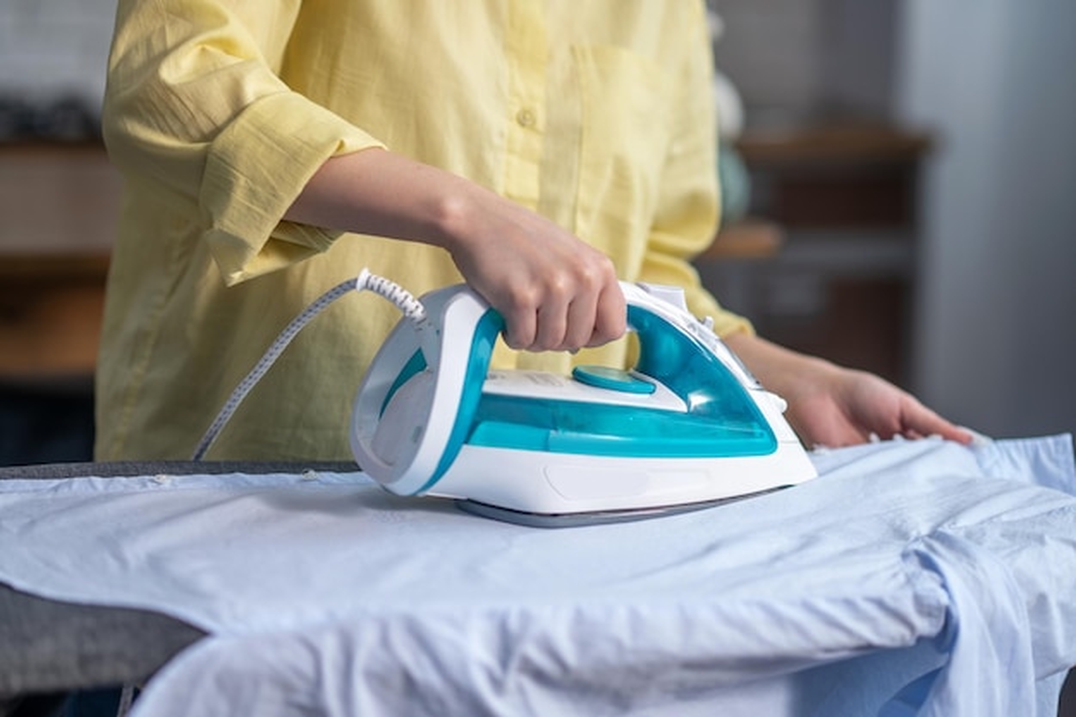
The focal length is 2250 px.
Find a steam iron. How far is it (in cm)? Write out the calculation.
Pixel: (571, 422)
Edges: (354, 408), (798, 439)
Apparent size = √((798 - 354)² + (439 - 408)²) = 445 px
Real size ≈ 27.0 cm
Distance from the camera = focal length · real size / apparent size = 2250 · 27.0 / 445 = 136.5 cm
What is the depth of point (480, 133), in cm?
149.8
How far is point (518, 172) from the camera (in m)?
1.525
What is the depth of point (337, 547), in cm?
126.3
